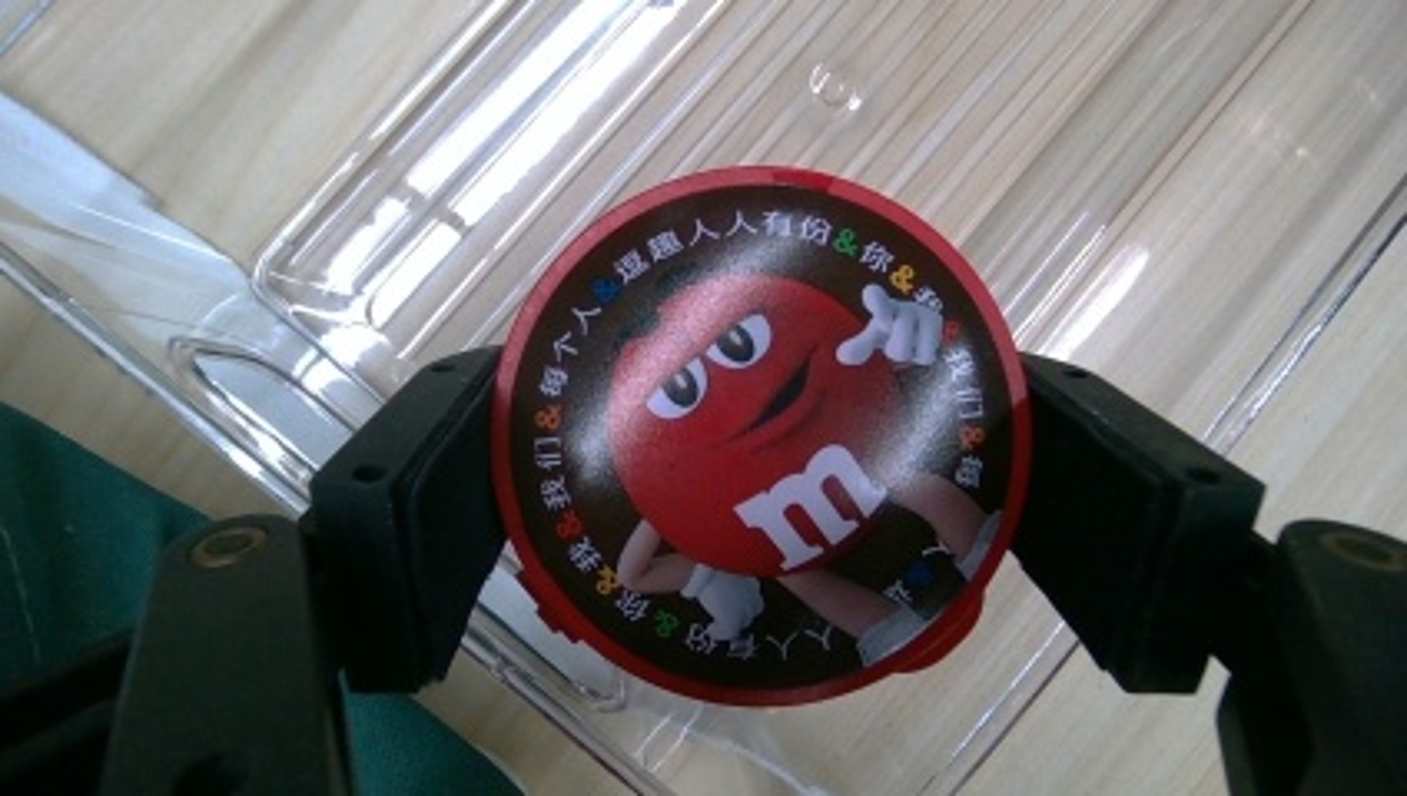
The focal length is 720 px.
| width of the printed cartoon-candy lid at column 764, row 426 | 5.6 cm. |
| camera range to the printed cartoon-candy lid at column 764, row 426 | 7.4 cm. |
